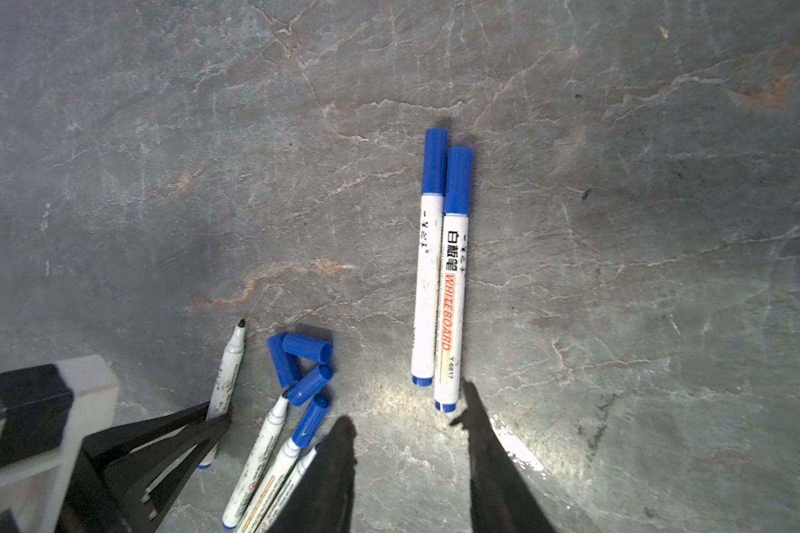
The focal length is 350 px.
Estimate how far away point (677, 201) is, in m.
0.157
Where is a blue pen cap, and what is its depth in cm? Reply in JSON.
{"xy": [461, 154], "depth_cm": 18.6}
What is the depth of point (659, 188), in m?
0.159
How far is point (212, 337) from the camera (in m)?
0.289
